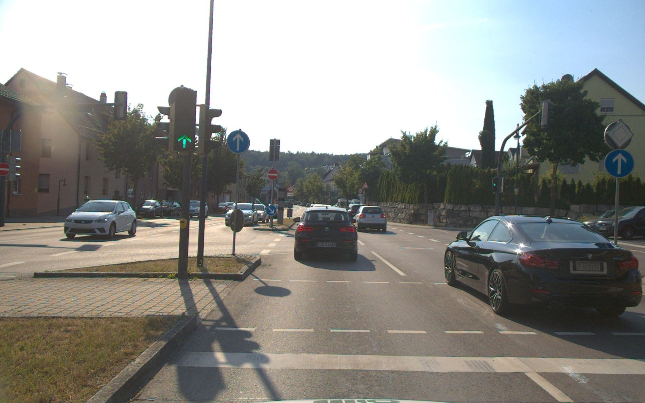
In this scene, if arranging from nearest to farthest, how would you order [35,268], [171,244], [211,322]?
[211,322], [35,268], [171,244]

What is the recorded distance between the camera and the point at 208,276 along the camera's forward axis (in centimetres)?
1071

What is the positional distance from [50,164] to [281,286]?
38.8 metres

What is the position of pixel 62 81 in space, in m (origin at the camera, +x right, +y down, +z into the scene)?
(-22.47, -9.45, 46.03)

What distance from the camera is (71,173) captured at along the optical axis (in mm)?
42323

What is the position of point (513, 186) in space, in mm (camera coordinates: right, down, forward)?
(13126, -805, 38429)

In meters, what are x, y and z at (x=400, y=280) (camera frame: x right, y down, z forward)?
(1.47, 1.58, 10.89)

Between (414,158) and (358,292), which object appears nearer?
(358,292)

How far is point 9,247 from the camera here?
54.9 ft

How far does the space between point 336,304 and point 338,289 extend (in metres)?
1.33

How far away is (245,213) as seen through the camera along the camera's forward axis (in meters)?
35.6

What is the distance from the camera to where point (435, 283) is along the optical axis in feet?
35.0

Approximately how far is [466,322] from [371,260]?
8.01 m

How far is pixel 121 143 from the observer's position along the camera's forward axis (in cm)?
4137

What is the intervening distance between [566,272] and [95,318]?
568 cm

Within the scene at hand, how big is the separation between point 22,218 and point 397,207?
3176 centimetres

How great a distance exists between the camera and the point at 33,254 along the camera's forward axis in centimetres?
1478

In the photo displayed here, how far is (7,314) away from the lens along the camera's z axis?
22.7ft

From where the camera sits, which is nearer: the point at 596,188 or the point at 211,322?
the point at 211,322

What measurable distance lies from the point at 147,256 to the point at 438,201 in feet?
110

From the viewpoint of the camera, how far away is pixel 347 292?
941 centimetres

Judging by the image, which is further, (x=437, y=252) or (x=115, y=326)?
(x=437, y=252)

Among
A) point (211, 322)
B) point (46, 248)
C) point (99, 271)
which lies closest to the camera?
point (211, 322)
